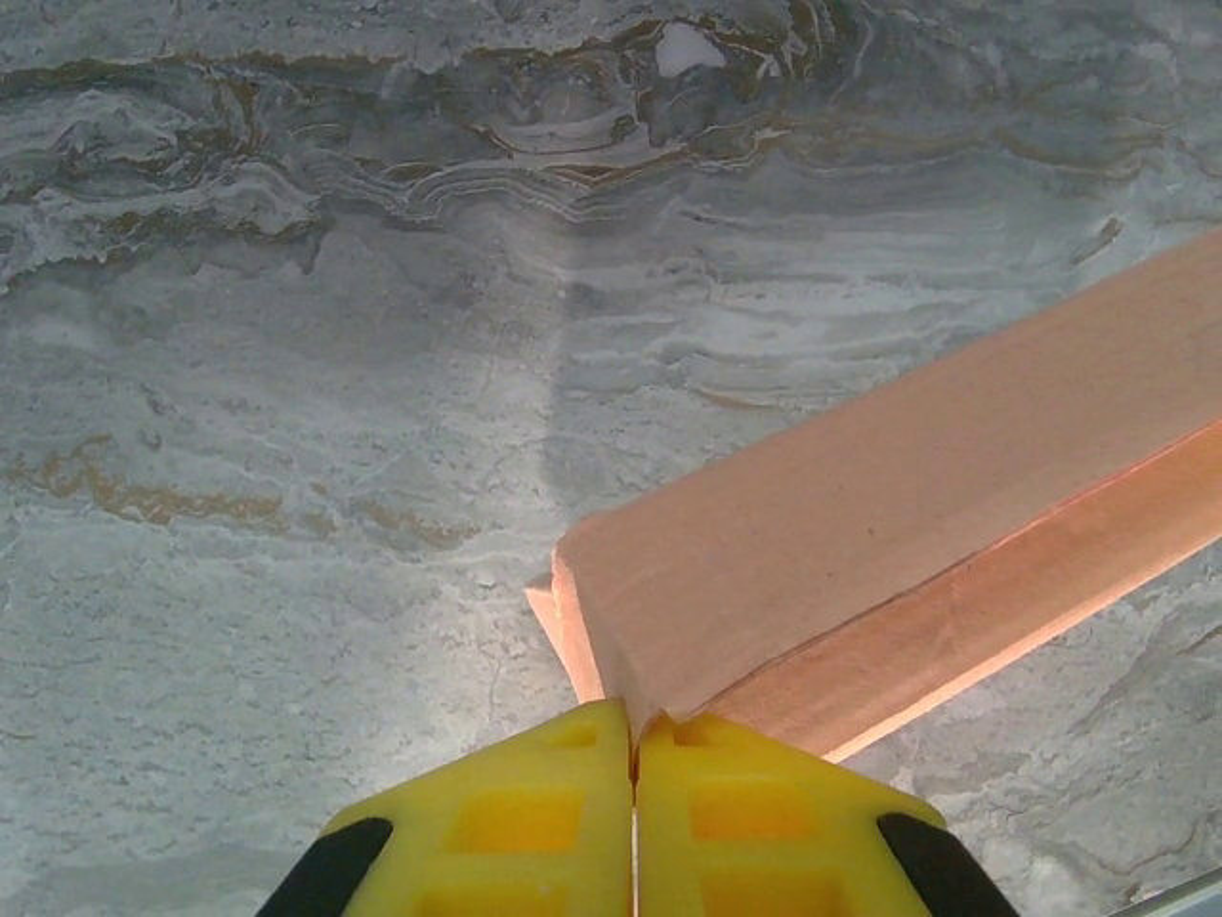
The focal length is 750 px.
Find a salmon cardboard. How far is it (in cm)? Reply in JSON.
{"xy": [821, 583], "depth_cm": 9.5}
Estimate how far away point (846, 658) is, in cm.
10.8
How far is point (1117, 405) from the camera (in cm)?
11.2
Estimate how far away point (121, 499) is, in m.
0.202
